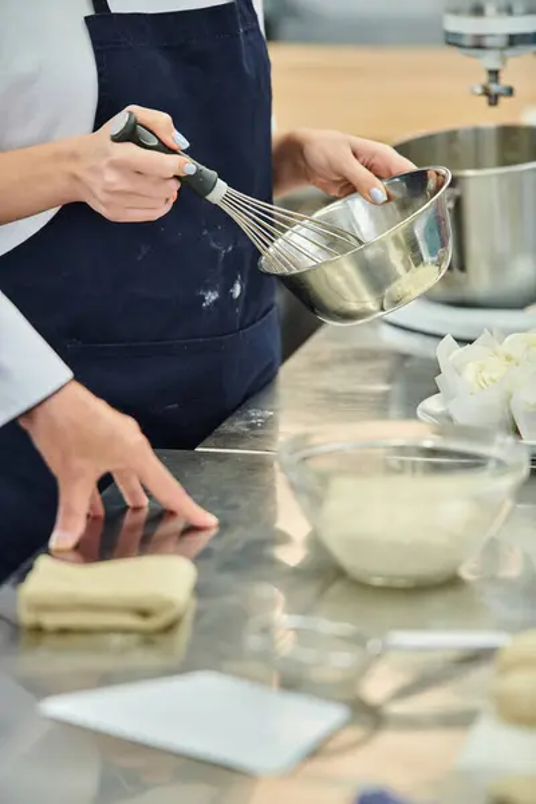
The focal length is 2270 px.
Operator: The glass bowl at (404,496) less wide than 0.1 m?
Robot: Nope
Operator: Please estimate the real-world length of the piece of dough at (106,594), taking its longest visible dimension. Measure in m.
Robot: 0.13
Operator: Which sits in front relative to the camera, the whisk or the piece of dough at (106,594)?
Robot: piece of dough
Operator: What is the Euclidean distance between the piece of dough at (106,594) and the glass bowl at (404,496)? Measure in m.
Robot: 0.24
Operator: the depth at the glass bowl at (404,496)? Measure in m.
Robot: 1.71
